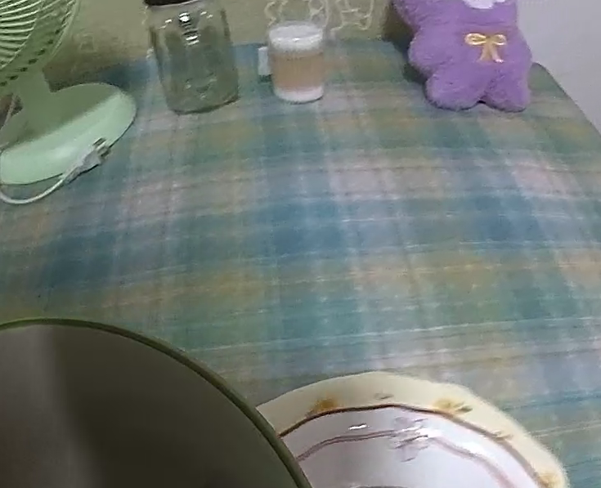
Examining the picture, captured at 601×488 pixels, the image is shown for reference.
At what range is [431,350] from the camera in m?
0.301

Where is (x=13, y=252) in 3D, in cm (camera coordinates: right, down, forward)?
(-24.2, -0.5, 38.3)

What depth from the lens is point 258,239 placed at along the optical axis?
1.220 feet

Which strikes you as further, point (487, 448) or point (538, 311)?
point (538, 311)

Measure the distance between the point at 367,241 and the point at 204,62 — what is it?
24.0 centimetres

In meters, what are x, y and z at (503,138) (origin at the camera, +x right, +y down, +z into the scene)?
(0.197, -0.113, 0.464)

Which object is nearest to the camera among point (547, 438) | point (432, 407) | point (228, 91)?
point (432, 407)

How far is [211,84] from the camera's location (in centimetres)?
48.2

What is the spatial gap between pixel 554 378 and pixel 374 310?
0.127 meters

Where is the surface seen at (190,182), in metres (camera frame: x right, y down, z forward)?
(-0.092, -0.055, 0.425)

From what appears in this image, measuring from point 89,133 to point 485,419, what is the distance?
43.2 cm

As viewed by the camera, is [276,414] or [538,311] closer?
[276,414]

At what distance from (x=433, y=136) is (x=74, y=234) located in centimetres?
33.0

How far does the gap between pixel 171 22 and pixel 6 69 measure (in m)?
0.151

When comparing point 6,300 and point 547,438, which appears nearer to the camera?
point 547,438

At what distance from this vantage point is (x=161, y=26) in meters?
0.432

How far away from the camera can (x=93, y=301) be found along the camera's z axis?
1.113 ft

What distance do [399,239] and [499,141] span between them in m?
0.183

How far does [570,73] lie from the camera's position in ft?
2.053

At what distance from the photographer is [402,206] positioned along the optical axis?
393 millimetres

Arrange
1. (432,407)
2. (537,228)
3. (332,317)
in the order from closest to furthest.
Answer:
(432,407) < (332,317) < (537,228)

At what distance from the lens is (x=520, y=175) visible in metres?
0.425

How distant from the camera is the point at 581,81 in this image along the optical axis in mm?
633
